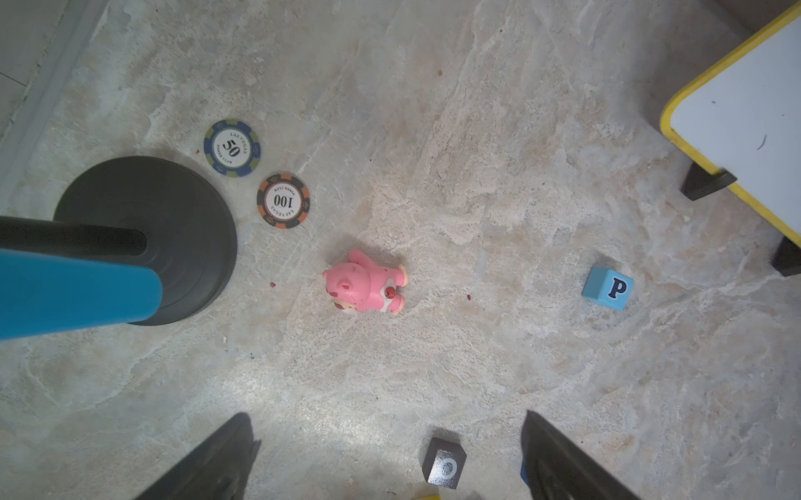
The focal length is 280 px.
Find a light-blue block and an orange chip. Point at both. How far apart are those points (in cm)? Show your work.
Light-blue block: at (607, 287), depth ~ 24.3 cm
Orange chip: at (283, 201), depth ~ 21.6 cm
Gap in the image plane ~ 27.9 cm
Depth gap = 24.3 - 21.6 = 2.7 cm
Distance = sqrt(gap in the image plane**2 + depth gap**2) = sqrt(27.9**2 + 2.7**2) = 28.0 cm
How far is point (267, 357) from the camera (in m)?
0.22
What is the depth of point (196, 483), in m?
0.07
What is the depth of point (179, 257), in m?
0.20
